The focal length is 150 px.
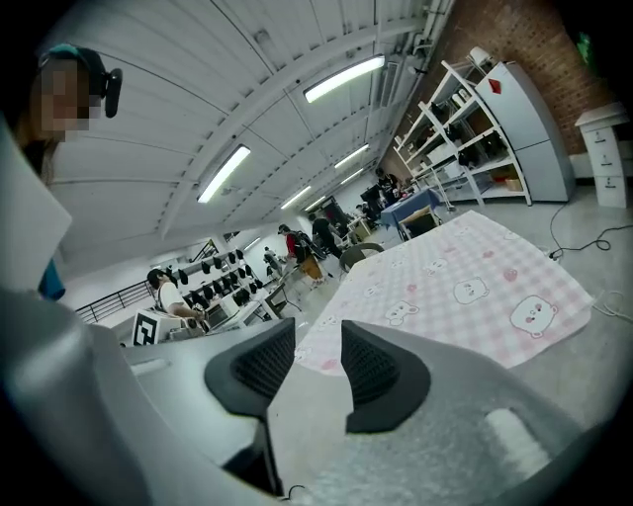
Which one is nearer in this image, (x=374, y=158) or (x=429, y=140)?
(x=429, y=140)

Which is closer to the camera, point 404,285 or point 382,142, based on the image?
point 404,285

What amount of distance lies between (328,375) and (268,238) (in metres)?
4.898

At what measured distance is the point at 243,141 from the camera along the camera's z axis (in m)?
1.851

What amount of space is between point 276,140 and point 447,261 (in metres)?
2.918

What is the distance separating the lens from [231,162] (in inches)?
65.42

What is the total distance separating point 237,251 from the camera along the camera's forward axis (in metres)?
3.220

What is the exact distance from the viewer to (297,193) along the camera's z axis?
14.663 ft

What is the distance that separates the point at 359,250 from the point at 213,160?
248.8 centimetres

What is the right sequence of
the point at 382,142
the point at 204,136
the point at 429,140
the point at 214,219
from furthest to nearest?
the point at 382,142, the point at 214,219, the point at 429,140, the point at 204,136

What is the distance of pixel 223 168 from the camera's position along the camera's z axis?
5.418 ft

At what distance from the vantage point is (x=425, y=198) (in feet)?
5.209

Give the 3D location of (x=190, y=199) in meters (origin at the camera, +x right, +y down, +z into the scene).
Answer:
(-2.314, -0.866, 2.131)

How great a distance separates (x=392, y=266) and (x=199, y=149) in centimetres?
249.6

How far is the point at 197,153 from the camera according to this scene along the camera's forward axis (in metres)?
1.469

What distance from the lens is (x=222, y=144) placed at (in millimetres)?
1454

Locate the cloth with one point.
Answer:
(465, 288)

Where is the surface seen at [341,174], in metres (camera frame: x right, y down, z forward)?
(0.782, -2.459, 4.713)
